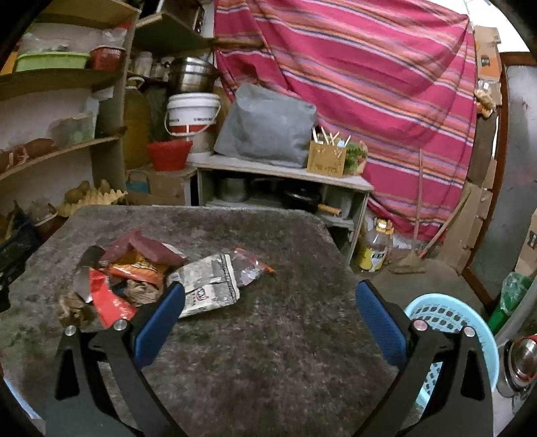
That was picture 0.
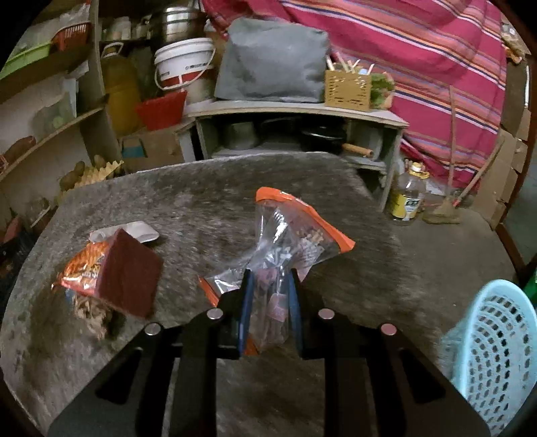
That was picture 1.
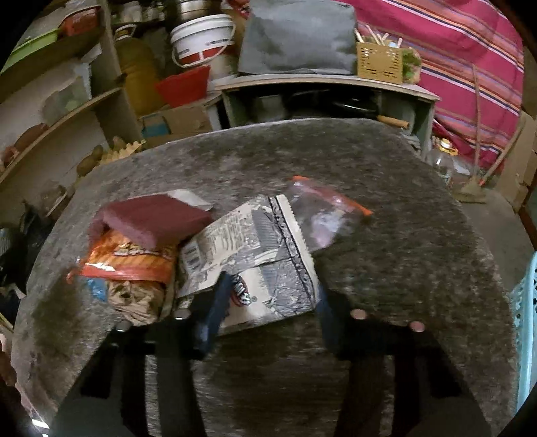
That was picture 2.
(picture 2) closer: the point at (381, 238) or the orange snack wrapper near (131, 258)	The orange snack wrapper near (131, 258)
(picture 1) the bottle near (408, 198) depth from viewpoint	83.6 cm
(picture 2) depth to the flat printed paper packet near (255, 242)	12.8 cm
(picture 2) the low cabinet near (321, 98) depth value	70.6 cm
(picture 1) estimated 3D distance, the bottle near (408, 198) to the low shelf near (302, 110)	66.4 cm
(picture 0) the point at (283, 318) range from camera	25.3 cm
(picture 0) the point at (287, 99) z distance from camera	78.7 cm
